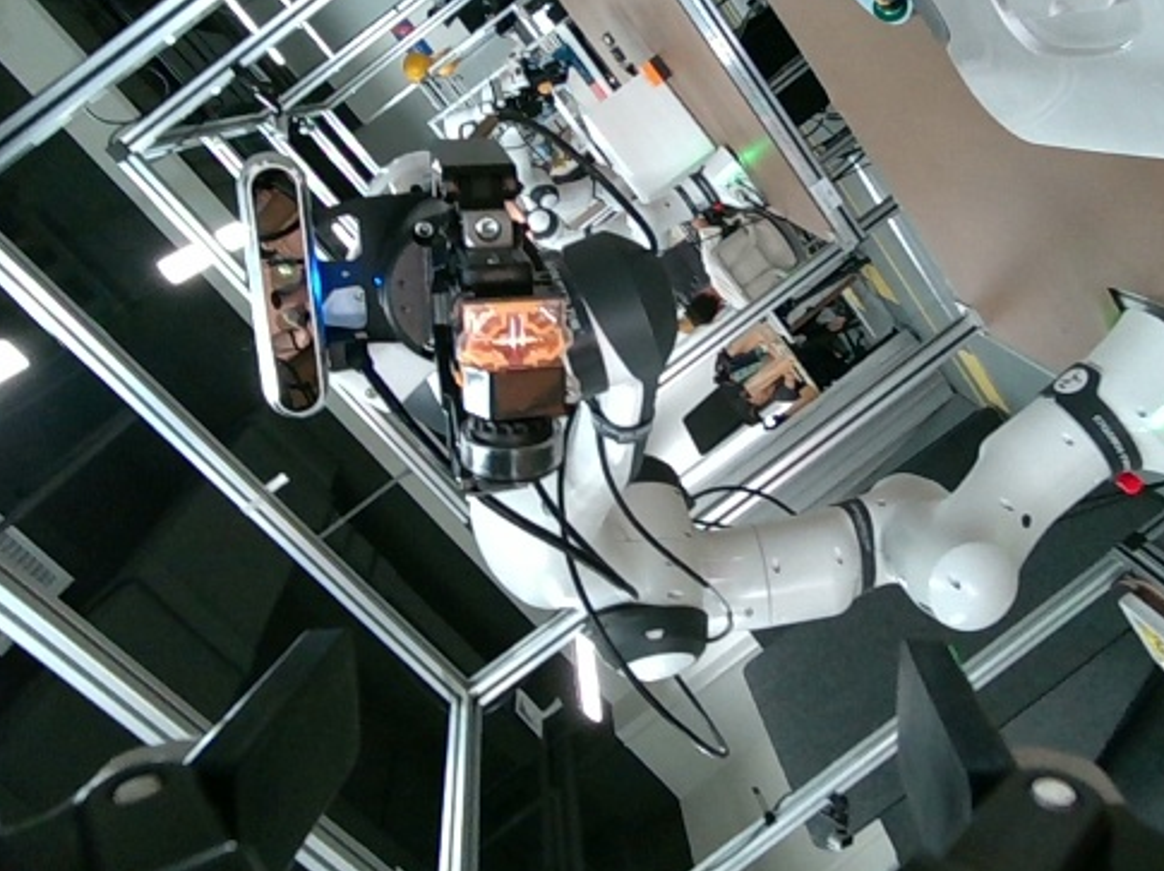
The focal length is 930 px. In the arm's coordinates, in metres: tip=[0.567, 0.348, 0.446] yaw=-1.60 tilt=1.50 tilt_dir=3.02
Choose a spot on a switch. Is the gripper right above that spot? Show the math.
Switch: pixel (517, 353)
Going straight down, the gripper lands: right of the image
Offset right in the image ~ -0.077 m
Offset up in the image ~ -0.242 m
Image right, in the arm's axes = (cos(yaw), sin(yaw)) = (cos(-1.60), sin(-1.60)) = (-0.029, -1.000)
Image up, in the arm's axes = (-sin(yaw), cos(yaw)) = (1.000, -0.029)
Move = offset right * image right + offset up * image up = -0.077 * (-0.029, -1.000) + (-0.242) * (1.000, -0.029) = (-0.240, 0.084) m
Goal = tip + move = (0.567, 0.348) + (-0.240, 0.084) = (0.327, 0.432) m
Length of the move = sqrt((-0.240)**2 + 0.084**2) = 0.254 m
Lined up (within 0.02 m)? 0.254 >= 0.02, so no
